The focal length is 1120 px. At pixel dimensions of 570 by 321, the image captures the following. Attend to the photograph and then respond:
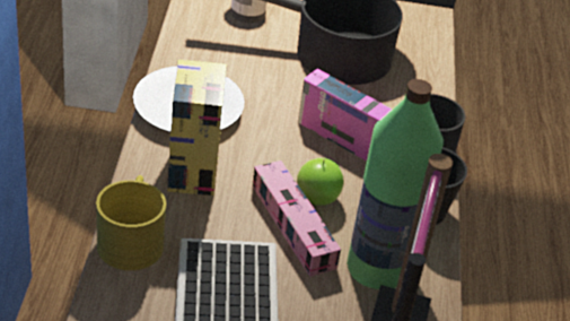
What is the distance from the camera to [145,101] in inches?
68.50

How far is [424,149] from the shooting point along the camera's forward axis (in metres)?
1.36

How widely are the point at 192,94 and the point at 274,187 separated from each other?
0.593ft

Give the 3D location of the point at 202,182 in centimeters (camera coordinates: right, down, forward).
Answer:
(-11.7, 3.1, 159.6)

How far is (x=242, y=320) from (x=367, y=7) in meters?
0.72

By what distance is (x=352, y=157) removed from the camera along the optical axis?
5.619 ft

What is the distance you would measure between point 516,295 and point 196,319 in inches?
60.77

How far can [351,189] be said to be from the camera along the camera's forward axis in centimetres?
165.7

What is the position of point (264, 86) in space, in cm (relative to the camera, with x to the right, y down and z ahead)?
(-3.3, -12.0, 182.5)

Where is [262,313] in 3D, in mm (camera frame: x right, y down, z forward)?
(-29, 196, 1430)

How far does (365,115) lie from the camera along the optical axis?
5.461 feet

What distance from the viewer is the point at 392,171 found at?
1.38 meters

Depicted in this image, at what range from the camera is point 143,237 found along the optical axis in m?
1.45

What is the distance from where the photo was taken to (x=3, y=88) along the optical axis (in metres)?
2.17

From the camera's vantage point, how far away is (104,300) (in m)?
1.44
